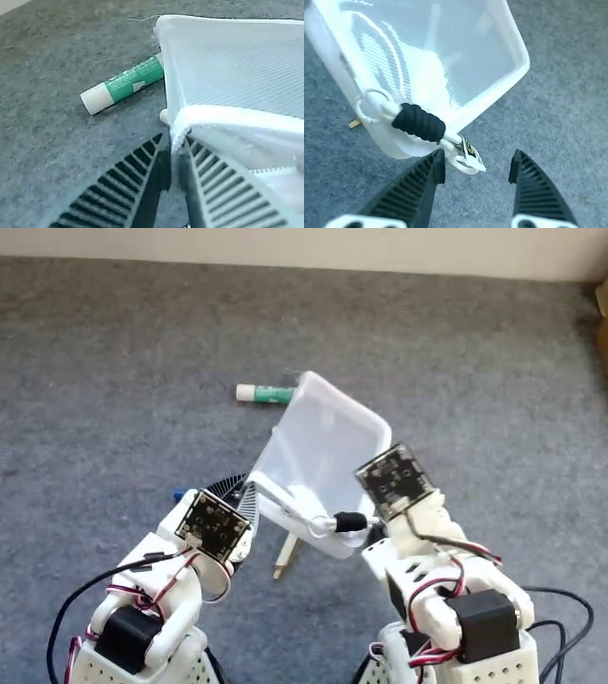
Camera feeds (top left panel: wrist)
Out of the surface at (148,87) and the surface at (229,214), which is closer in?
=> surface at (229,214)
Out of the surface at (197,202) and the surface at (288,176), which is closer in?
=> surface at (197,202)
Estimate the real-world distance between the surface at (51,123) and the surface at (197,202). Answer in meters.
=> 0.259
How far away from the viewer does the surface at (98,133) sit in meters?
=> 0.320
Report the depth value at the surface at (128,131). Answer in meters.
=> 0.312
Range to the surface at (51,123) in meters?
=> 0.343
